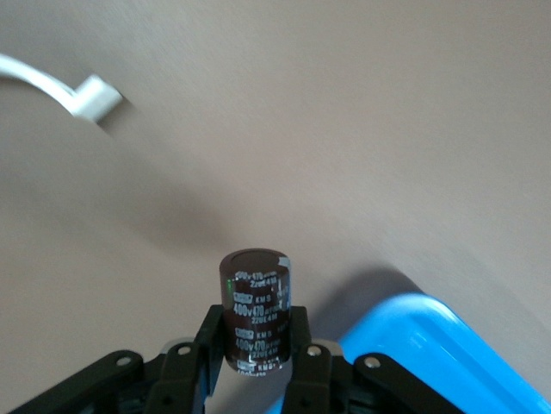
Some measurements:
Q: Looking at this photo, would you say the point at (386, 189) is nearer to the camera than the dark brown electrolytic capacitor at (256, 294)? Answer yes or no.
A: no
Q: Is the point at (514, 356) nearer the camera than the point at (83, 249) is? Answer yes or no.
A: no
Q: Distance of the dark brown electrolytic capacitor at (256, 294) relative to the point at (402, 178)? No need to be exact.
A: ~6 inches
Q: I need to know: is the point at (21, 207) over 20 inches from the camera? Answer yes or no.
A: no
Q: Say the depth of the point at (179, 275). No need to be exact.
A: ~9 inches
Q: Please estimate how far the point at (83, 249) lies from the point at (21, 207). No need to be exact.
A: ~2 inches
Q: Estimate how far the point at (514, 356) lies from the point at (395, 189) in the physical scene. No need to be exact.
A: ~7 inches
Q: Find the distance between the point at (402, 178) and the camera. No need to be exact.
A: ~9 inches
